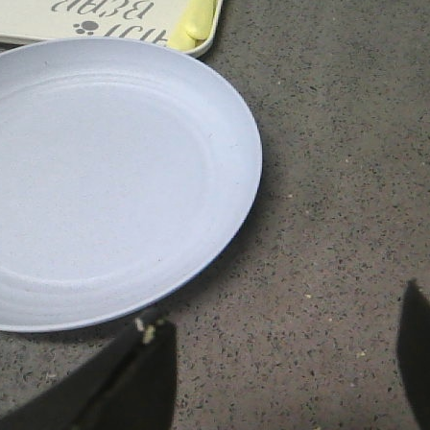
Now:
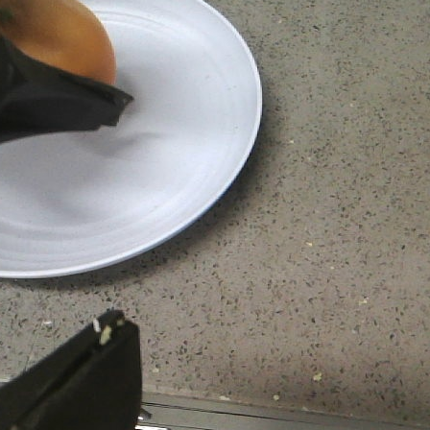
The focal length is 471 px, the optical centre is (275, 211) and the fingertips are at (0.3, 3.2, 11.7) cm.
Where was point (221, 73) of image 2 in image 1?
[223, 131]
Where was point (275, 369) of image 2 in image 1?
[275, 422]
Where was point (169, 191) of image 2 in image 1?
[173, 244]
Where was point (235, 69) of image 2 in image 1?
[237, 127]
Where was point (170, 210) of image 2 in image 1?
[174, 263]
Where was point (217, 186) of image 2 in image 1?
[219, 239]
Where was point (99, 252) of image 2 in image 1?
[105, 306]
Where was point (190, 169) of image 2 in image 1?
[193, 223]
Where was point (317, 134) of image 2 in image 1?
[314, 189]
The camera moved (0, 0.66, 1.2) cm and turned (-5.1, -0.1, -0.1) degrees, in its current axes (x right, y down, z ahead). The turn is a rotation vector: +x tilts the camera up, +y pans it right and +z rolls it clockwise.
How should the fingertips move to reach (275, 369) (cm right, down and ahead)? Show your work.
Same point in image 1: (275, 422)
Lens distortion: small
Corrected for the turn = (275, 422) rotated by (5.1, 0.1, 0.1) degrees = (275, 373)
Shift in y = 373 − 369 = 4 px, too small to triangulate
Depth by eye ≈ 23.7 cm
Right of the camera = (x − centre x) × depth / focal length = (275 − 275) × 23.7 / 471 = 0.0 cm
Down from the camera = (y − centre y) × depth / focal length = (369 − 211) × 23.7 / 471 = 8.0 cm
From the fingertips = (right, down, depth) − fingertips = (0.0, 8.0, 23.7) − (0.3, 3.2, 11.7) = (-0.3, 4.8, 12.0) cm
Between the fingers? no
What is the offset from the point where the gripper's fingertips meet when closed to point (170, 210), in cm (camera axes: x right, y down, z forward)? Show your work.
Same point in image 1: (174, 263)
Lens distortion: small
Corrected for the turn = (174, 263) rotated by (5.1, 0.1, 0.1) degrees = (175, 221)
Shift in y = 221 − 210 = 11 px
Pixels from centre = 221 − 211 = 10 px
Depth = (focal length × move down − pixels from centre × move ahead) / shift = (471 × 0.66 − 10 × 1.2) / 11 = (310.86 − 12) / 11 = 298.86 / 11 = 27.2 cm
Right of the camera = (x − centre x) × depth / focal length = (170 − 275) × 27.2 / 471 = -6.1 cm
Down from the camera = (y − centre y) × depth / focal length = (210 − 211) × 27.2 / 471 = -0.1 cm
From the fingertips = (right, down, depth) − fingertips = (-6.1, -0.1, 27.2) − (0.3, 3.2, 11.7) = (-6.4, -3.3, 15.5) cm
Between the fingers? no
